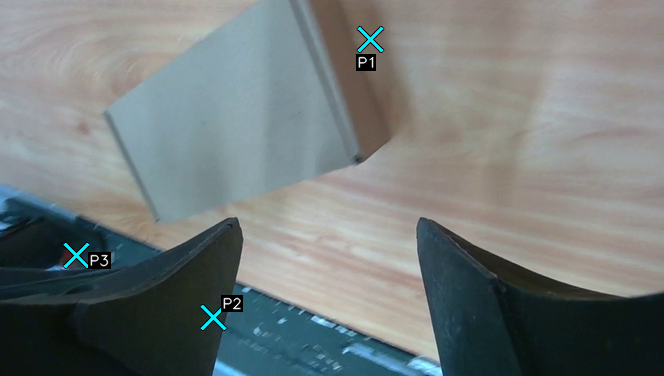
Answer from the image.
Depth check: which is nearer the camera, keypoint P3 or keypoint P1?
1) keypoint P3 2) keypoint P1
2) keypoint P1

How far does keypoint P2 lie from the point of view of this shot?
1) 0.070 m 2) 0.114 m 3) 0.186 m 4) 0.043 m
2) 0.114 m

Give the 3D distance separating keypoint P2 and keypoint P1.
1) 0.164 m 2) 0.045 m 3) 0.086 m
1) 0.164 m

